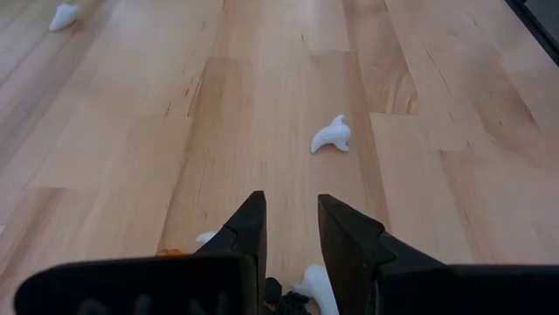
What advance is still needed to bring the fingertips level with the white toy located at (334, 134)? Answer in a sentence.
Answer:
That'd be 3.9 inches.
Is the gripper currently to the right of the white toy located at (334, 134), so that it must move left? Write 1 for yes and 0 for no.
Answer:
0
What's the approach distance from the fingertips to the white ghost located at (58, 21)? Tell me briefly.
Answer:
8.1 inches ahead.
Looking at the image, how far left or right of the fingertips is the white ghost located at (58, 21)? Tell me briefly.
Answer:
Probably 9.0 inches left.
Looking at the wrist camera feed, what's the up/down separation between the white ghost located at (58, 21) and the gripper's pointing line? Answer in a sentence.
Answer:
Nudge it 3.5 inches up.
